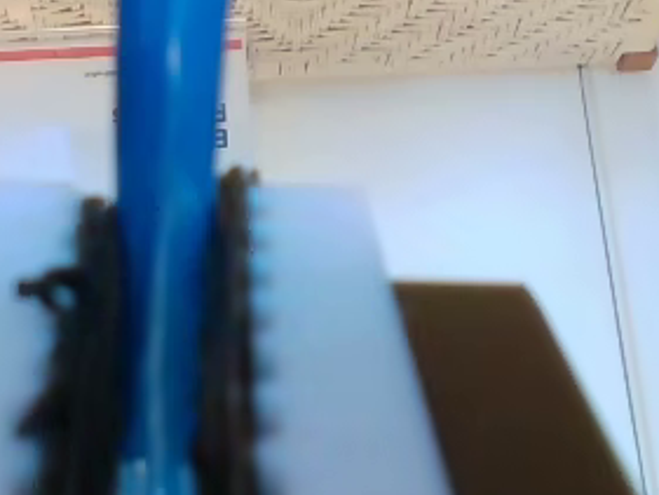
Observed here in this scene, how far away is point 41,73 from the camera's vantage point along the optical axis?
154.1 cm

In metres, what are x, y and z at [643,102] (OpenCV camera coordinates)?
(0.361, -0.168, 1.693)

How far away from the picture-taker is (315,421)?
0.263ft

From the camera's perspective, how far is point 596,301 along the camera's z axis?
1.619 metres

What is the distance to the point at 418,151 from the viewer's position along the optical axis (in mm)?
1655

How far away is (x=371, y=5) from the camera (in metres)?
1.495

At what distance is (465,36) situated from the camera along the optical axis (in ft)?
5.149

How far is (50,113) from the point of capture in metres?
1.536

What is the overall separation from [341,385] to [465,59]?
61.38 inches

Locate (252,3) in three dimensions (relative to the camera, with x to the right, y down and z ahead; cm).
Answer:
(-8.0, -25.2, 147.1)

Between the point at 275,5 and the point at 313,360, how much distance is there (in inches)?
55.66

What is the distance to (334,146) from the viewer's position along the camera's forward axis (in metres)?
1.650

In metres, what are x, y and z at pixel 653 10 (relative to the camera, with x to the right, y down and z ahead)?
(0.336, -0.248, 1.531)

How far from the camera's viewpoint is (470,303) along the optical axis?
0.307 feet

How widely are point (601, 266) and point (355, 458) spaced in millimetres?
1580
